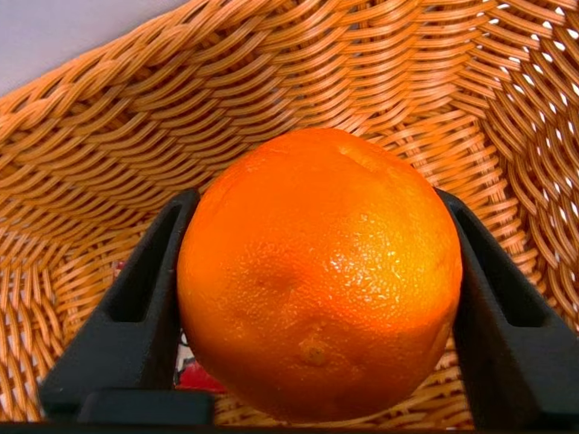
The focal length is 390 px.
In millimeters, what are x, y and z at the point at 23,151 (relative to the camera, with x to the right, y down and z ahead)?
(-96, -24, 136)

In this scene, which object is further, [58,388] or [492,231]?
[492,231]

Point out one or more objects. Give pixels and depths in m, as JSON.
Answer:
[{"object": "orange", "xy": [318, 272], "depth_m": 0.073}, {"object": "basket weave", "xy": [37, 181], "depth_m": 0.150}]

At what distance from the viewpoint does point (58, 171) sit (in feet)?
0.492

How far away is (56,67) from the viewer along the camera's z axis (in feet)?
0.419

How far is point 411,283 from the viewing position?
76mm

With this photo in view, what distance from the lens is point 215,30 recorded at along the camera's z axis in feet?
0.382

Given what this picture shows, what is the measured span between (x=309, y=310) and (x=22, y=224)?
16.1 centimetres

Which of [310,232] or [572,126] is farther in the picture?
[572,126]

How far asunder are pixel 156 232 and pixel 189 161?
74mm

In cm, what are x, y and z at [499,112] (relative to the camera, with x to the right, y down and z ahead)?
(8.4, -4.2, 15.9)

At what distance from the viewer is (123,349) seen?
71mm

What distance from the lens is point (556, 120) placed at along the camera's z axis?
13.8 centimetres

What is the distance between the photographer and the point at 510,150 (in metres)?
0.162

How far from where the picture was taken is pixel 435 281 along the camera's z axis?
8.0 centimetres

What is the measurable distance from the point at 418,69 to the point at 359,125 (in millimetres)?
33

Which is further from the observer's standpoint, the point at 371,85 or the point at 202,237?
the point at 371,85

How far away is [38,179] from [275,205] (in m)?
0.120
